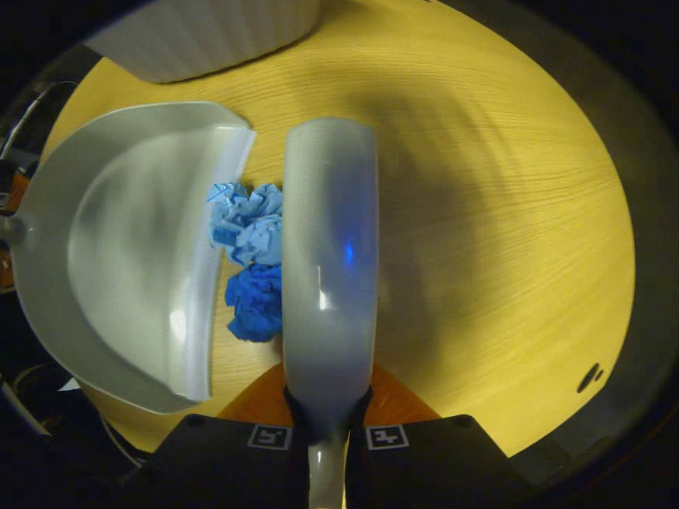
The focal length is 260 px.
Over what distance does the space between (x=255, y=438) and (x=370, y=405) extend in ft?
0.161

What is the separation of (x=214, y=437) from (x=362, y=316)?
0.232ft

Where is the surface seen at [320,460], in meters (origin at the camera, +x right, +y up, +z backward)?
(-0.006, -0.113, -0.086)

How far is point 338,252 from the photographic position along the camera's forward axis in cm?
8.6

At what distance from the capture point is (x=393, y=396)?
0.305 ft

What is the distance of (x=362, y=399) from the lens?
9.0 cm

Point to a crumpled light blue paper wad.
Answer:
[244, 224]

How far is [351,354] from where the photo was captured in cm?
8.7

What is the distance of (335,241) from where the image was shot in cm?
8.6

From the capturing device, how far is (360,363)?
0.089 meters

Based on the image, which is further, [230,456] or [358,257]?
[358,257]

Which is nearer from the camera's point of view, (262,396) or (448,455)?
(448,455)

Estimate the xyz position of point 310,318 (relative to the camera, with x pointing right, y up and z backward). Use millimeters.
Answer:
(-10, -25, -86)

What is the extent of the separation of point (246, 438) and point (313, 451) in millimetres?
56

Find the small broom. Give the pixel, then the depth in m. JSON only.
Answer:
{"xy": [328, 251], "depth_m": 0.085}

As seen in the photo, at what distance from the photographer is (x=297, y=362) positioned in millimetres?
88

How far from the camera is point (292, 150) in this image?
9.1cm

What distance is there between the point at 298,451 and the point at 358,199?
96 mm
